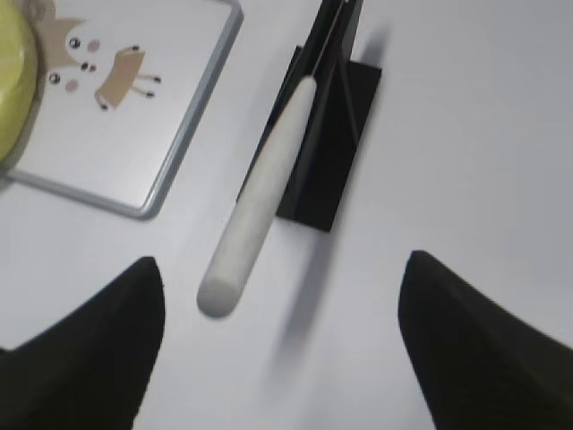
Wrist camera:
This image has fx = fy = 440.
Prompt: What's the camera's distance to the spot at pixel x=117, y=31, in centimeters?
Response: Around 39.1 centimeters.

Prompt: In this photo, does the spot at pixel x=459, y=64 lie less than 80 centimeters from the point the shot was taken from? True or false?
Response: true

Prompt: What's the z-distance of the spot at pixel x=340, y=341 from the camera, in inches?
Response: Depth: 12.7 inches.

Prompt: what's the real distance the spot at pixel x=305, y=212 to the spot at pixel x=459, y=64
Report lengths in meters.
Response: My estimate is 0.190 meters.

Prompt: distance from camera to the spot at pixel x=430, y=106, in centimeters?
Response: Maybe 37.4 centimeters.

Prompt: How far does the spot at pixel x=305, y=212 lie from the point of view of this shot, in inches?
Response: Roughly 13.6 inches from the viewpoint.

